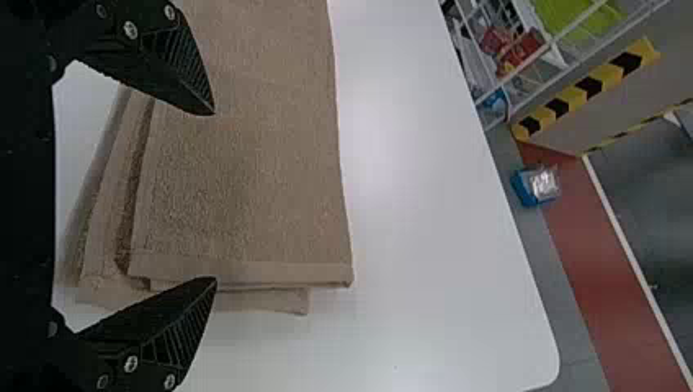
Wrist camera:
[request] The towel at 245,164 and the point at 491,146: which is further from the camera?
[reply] the point at 491,146
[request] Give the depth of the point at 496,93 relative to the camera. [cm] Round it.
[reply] about 168 cm
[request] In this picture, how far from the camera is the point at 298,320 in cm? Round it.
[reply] about 28 cm
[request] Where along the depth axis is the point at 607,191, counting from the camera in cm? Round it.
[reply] about 272 cm
